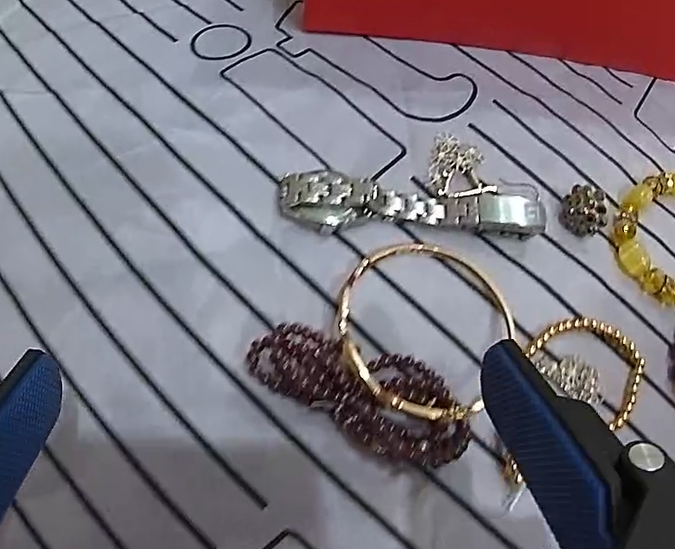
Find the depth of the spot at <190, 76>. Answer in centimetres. 19.5 cm
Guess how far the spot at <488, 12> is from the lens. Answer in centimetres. 20.5 cm
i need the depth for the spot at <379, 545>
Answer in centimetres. 13.0 cm
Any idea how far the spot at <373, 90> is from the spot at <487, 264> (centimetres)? 8.3 cm
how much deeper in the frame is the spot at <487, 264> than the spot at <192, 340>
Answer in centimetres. 2.4 cm
